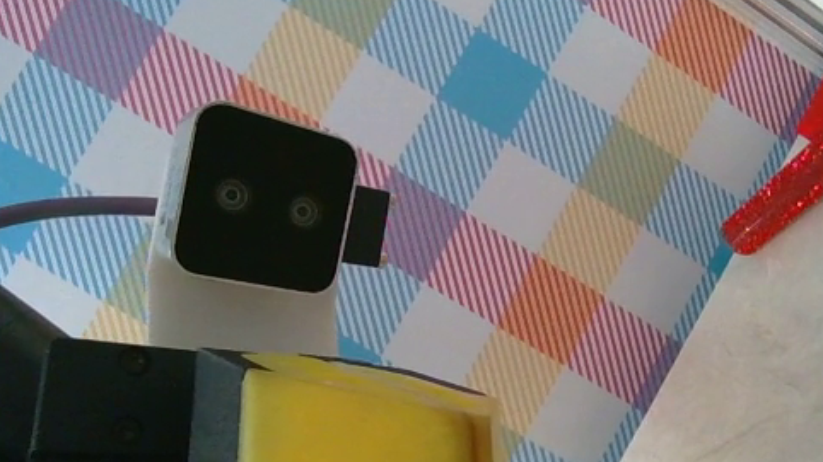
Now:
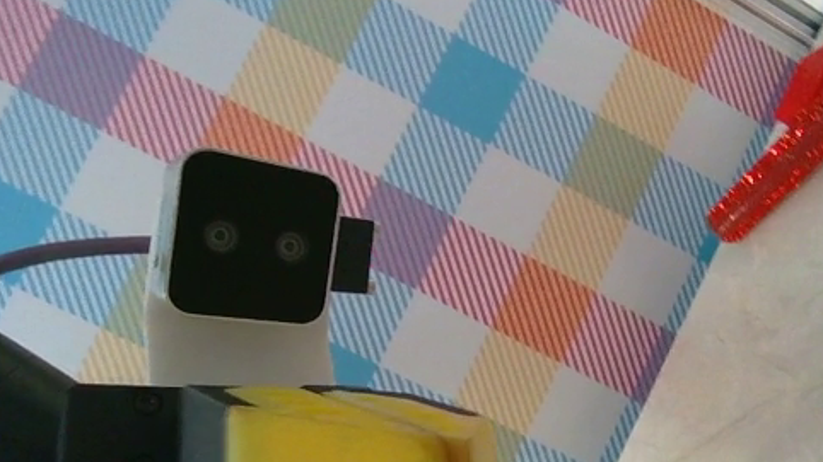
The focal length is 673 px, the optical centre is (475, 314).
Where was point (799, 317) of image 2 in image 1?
[812, 334]
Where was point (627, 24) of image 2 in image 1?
[652, 29]
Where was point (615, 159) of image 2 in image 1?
[631, 164]
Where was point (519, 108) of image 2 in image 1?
[539, 106]
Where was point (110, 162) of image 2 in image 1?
[122, 135]
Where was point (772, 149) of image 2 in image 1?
[793, 162]
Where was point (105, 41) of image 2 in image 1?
[125, 12]
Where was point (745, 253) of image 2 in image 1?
[758, 266]
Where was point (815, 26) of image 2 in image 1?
out of view
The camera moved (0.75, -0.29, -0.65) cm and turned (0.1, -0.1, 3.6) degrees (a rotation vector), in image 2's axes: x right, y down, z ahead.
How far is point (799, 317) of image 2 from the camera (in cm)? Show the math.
Same point in image 1: (812, 334)
Lens distortion: small
Without the rotation = (812, 334) rotated by (-0.1, 0.1, -3.6) degrees = (814, 314)
Shift in x = 814 - 799 = 15 px
Pixels from centre = 814 - 475 = 339 px
Depth = (focal length * move right - pixels from centre * move ahead) / shift = (673 * 0.75 - 339 * (-0.65)) / 15 = (504.75 - (-220.35)) / 15 = 725.1 / 15 = 48.3 cm
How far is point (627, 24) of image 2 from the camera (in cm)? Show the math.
Same point in image 1: (652, 29)
Lens distortion: small
Without the rotation = (652, 29) rotated by (-0.1, 0.1, -3.6) degrees = (635, 20)
Shift in x = 635 - 627 = 8 px, too small to triangulate
Depth by eye: about 74.0 cm
